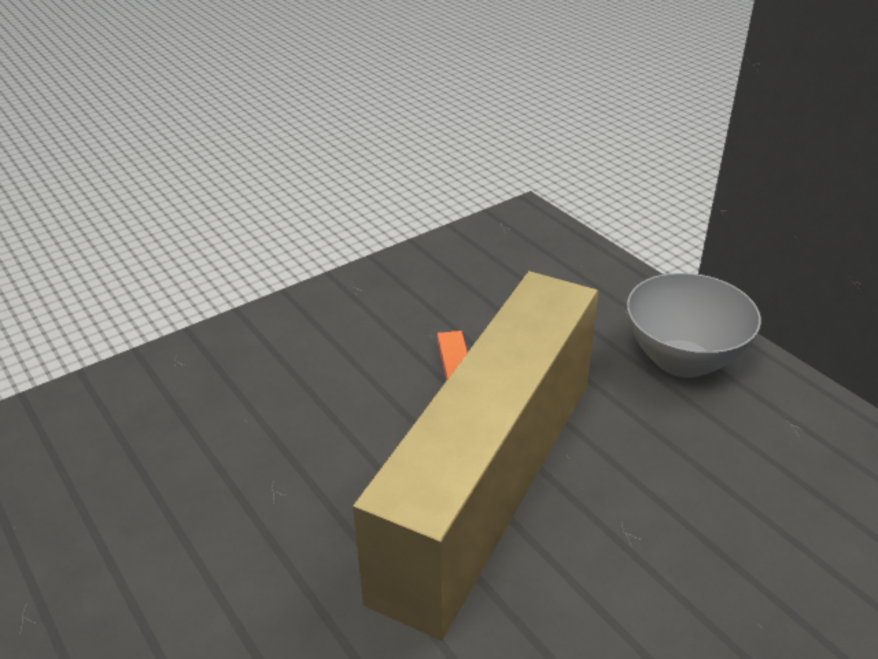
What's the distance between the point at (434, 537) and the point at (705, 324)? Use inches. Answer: 14.8
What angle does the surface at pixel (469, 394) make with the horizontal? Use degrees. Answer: 0
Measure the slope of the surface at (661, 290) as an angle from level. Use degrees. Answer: 70
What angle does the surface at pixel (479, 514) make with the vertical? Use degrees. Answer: 0
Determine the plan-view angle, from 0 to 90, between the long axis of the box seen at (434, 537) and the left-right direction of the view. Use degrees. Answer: 63
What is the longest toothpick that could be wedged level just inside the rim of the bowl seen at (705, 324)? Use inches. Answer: 4.0
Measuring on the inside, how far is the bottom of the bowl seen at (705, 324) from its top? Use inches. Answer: 2.0
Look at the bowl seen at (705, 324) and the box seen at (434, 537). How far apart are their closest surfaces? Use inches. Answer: 1.5
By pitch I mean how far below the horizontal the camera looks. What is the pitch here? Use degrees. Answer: 39
